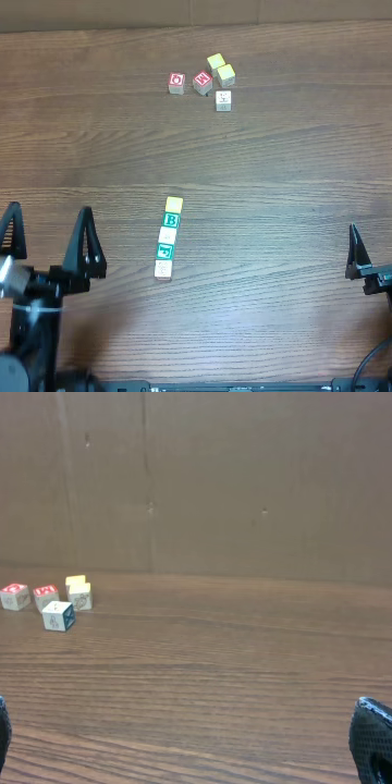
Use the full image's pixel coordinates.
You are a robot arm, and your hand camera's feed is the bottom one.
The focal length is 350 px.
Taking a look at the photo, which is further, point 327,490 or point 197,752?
point 327,490

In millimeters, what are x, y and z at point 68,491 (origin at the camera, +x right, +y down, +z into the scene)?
(-226, -170, 610)

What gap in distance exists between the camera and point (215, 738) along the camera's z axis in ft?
1.03

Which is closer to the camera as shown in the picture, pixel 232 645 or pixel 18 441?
pixel 232 645

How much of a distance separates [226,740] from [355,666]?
18.4cm

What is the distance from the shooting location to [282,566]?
61.3 centimetres

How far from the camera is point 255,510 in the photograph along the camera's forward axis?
22.83 inches

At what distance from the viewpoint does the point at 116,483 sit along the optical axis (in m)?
0.59

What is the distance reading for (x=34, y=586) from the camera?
23.57 inches

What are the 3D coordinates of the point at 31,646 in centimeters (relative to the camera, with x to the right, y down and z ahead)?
(-20.9, 7.4, 43.7)

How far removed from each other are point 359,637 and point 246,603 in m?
0.16

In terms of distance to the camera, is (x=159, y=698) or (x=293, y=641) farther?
(x=293, y=641)

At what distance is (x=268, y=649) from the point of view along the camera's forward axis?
17.16 inches

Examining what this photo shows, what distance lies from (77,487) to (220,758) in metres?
0.50

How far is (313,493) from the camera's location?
55.8cm

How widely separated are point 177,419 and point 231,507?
0.16 m

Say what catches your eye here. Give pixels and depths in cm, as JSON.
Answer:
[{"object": "brown cardboard wall", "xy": [269, 480], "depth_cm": 55.8}]

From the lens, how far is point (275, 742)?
1.023 feet
